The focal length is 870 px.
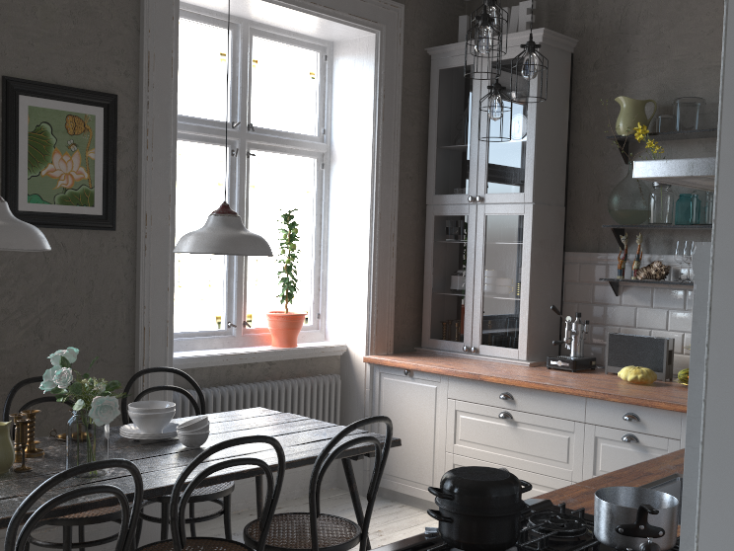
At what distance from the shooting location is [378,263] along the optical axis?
527cm

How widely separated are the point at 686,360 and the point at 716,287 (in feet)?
12.4

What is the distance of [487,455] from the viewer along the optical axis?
15.1ft

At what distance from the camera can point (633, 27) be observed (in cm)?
496

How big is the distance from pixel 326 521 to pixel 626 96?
3050 mm

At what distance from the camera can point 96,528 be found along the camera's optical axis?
4027 millimetres

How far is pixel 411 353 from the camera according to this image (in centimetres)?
545

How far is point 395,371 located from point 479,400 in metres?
0.63

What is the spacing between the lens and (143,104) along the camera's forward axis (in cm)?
411

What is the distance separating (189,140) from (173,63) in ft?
2.12

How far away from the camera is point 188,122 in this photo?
4.77m

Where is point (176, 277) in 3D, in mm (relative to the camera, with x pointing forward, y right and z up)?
(8933, -1938, -27)

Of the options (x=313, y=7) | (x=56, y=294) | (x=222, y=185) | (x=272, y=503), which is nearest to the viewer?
(x=272, y=503)

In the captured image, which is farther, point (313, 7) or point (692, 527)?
point (313, 7)

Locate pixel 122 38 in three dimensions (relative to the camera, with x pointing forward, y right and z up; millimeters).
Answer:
(4061, -1115, 1083)

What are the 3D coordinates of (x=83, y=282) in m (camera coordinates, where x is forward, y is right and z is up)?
(3.97, -1.28, -0.03)

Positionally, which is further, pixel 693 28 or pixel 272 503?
pixel 693 28

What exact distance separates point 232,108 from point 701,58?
8.47 ft

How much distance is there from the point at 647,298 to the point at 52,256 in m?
3.11

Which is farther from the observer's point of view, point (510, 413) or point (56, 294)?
point (510, 413)

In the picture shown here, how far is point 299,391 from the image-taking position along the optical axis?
510 centimetres

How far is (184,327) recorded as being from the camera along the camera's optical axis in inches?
355

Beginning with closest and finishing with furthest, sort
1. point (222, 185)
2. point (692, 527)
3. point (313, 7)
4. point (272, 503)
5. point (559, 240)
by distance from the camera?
point (692, 527) < point (272, 503) < point (313, 7) < point (559, 240) < point (222, 185)
